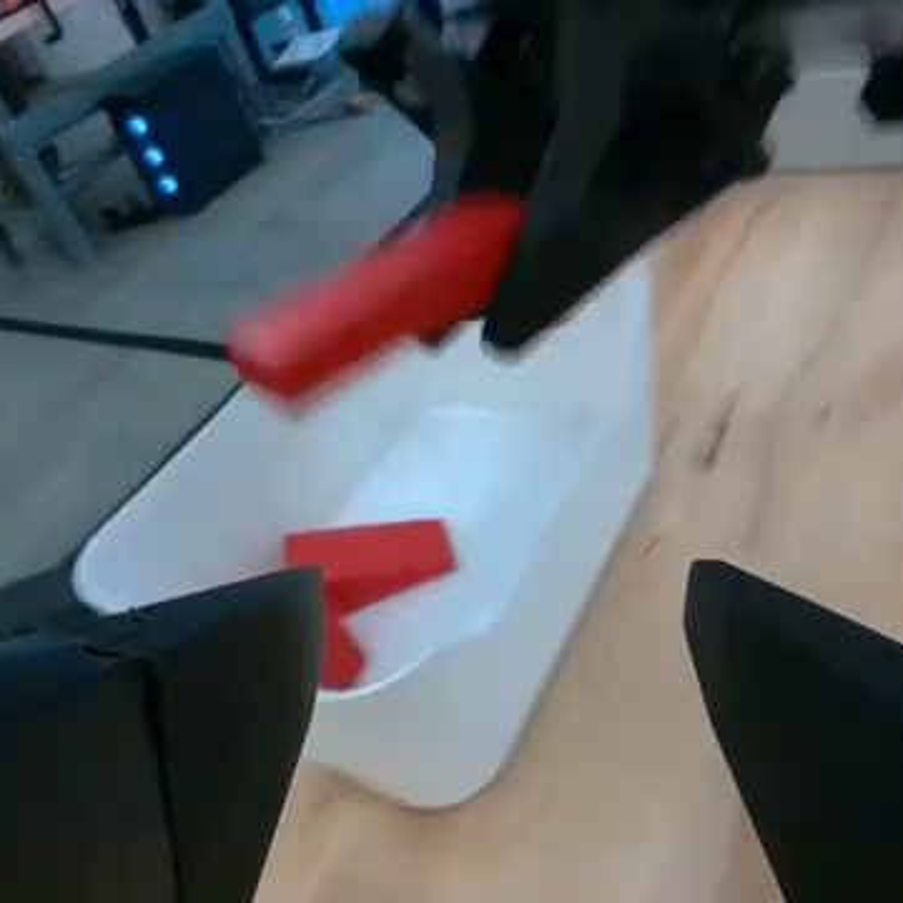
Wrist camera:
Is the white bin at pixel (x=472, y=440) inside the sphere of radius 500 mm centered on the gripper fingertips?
yes
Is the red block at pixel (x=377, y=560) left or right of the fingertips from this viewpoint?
left
